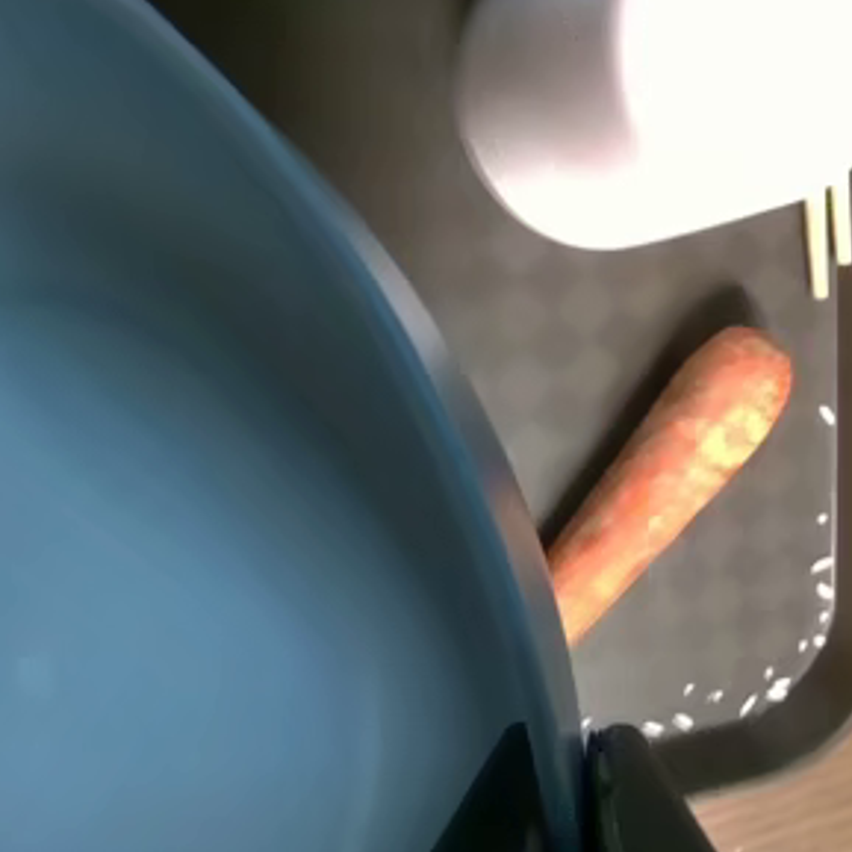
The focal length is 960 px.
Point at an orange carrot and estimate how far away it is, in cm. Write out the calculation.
Location: (709, 423)
Edges: (623, 454), (694, 511)
Size in pixels = sqrt((694 - 623)**2 + (511 - 454)**2) = 91 px
Real size ~ 2.3 cm
Distance = focal length * real size / size in pixels = 960 * 2.3 / 91 = 24.3 cm
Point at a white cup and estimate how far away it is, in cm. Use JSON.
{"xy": [688, 33], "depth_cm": 15.7}
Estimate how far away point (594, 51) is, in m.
0.16
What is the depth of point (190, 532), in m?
0.12
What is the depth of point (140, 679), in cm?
12.9
